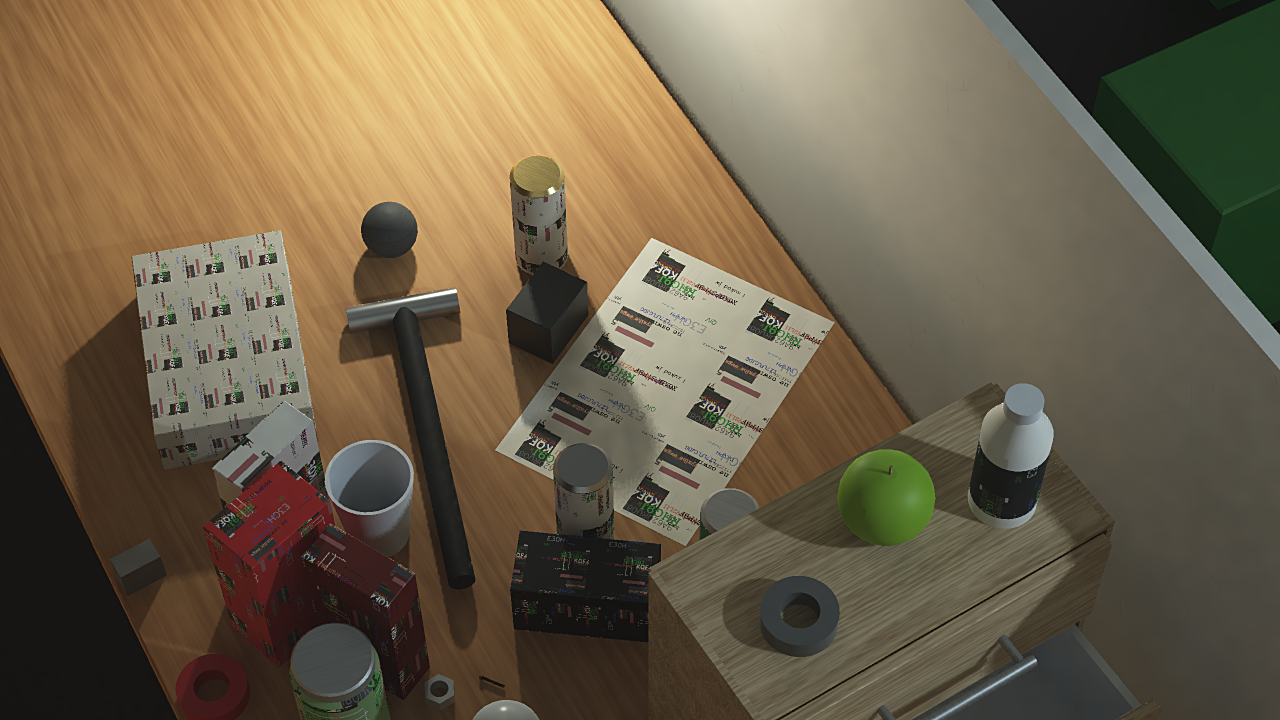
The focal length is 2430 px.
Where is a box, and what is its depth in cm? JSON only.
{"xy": [218, 343], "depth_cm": 231.7}
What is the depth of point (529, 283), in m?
2.361
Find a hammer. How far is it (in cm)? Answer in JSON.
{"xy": [425, 413], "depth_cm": 231.2}
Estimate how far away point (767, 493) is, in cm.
229.0
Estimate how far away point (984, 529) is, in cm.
195.8
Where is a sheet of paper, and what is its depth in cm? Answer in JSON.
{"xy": [670, 385], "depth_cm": 236.1}
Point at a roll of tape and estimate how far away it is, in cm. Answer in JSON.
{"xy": [208, 672], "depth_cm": 216.7}
